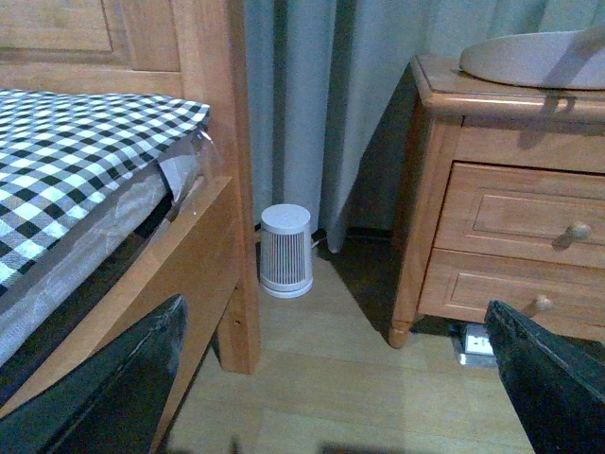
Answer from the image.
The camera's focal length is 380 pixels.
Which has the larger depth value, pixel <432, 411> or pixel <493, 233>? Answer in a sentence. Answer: Pixel <432, 411> is deeper.
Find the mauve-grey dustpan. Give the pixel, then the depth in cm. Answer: I can't find the mauve-grey dustpan in this picture.
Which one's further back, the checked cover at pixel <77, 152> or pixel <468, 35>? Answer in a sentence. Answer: The more distant is pixel <468, 35>.
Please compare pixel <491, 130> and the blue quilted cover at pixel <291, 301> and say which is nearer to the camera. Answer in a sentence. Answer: I don't see any blue quilted cover in this image.
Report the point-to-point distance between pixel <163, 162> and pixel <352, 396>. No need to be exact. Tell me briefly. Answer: Roughly 54 cm in a straight line.
